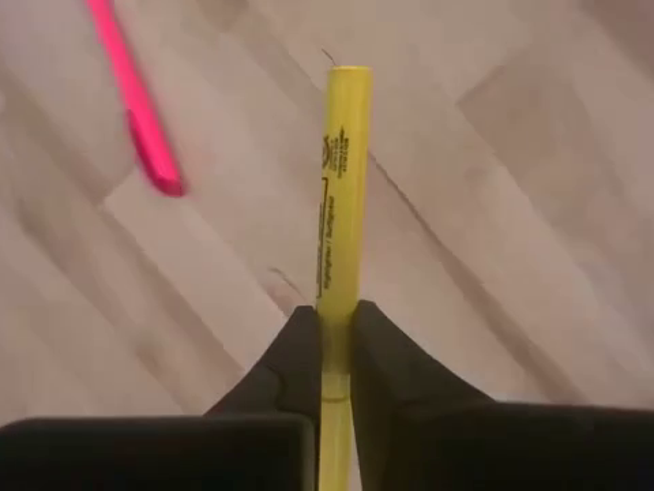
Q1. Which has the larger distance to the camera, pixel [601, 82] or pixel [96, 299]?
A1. Pixel [96, 299].

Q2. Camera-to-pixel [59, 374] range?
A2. Approximately 268 millimeters.

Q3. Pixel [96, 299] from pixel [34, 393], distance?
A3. Approximately 85 millimeters.

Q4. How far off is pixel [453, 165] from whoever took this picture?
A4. Approximately 231 millimeters.

